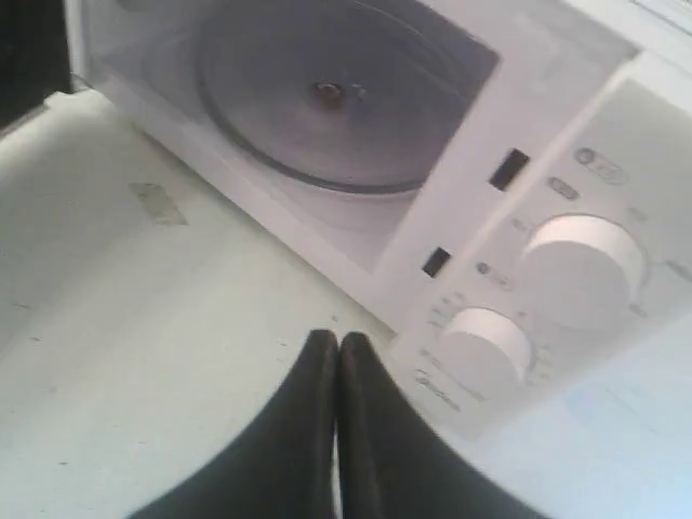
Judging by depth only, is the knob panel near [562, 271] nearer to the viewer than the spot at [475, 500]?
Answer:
No.
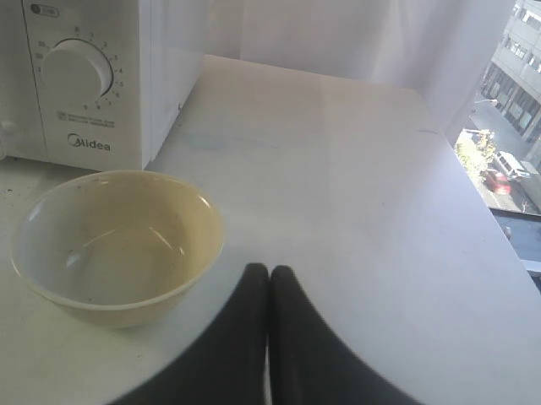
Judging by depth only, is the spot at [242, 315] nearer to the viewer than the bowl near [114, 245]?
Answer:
Yes.
